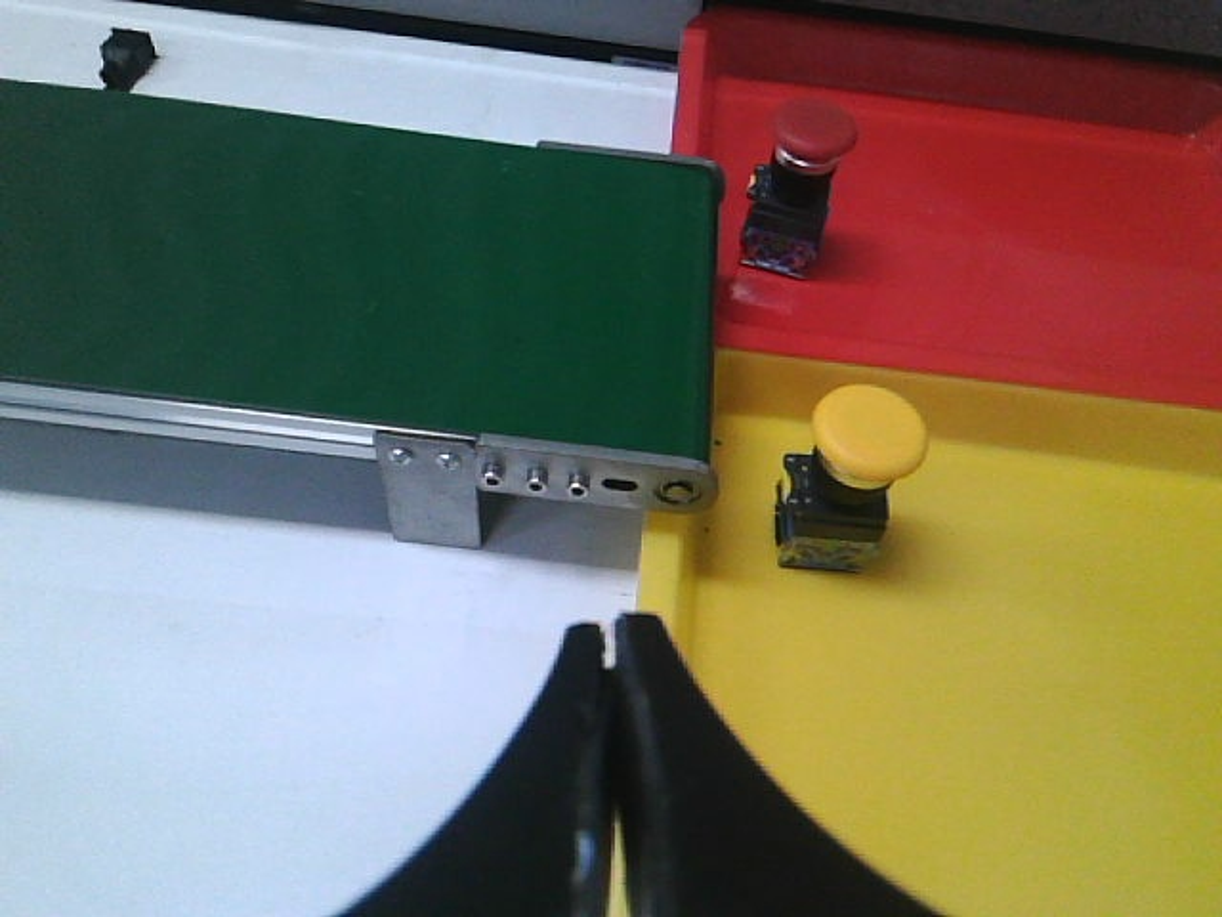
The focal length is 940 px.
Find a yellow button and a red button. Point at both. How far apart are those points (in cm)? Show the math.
Yellow button: at (871, 438), depth ≈ 30.7 cm
Red button: at (816, 132), depth ≈ 40.1 cm
Gap across the image ≈ 12.9 cm
Depth gap = 40.1 - 30.7 = 9.4 cm
Straight-line distance = sqrt(gap across the image^2 + depth gap^2) = sqrt(12.9^2 + 9.4^2) = 16.0 cm
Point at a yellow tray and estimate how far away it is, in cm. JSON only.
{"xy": [990, 705], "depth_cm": 33.5}
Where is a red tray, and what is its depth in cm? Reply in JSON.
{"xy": [1024, 228], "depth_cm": 48.9}
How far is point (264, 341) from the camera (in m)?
0.322
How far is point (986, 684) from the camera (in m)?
0.340
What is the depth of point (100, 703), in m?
0.315
